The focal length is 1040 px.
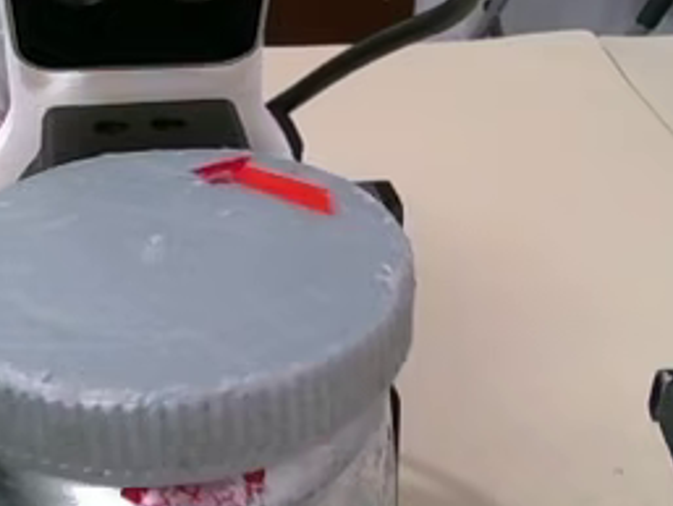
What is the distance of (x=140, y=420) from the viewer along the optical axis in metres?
0.079

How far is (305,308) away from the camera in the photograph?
0.090m

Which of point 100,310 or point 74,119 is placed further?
point 74,119

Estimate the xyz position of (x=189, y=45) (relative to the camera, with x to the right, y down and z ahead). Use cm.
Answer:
(-2.6, -3.6, 17.9)

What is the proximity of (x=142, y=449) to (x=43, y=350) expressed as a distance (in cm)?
1.3

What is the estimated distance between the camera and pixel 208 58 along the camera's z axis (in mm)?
183

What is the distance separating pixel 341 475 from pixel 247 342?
0.054 feet

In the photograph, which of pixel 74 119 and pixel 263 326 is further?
pixel 74 119

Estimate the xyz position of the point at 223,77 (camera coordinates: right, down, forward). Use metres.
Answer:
(-0.021, -0.032, 0.188)

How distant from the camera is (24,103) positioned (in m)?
0.186

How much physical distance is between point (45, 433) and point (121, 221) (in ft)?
0.101

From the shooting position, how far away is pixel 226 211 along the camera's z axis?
0.108 metres

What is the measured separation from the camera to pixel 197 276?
3.74 inches

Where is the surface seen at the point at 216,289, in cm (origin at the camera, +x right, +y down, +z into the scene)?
(-1.1, 0.3, 9.2)

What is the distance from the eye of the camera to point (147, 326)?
0.087 meters

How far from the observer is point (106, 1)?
0.166 metres

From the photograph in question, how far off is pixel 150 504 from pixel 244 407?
0.039 feet

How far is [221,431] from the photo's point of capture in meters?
0.080
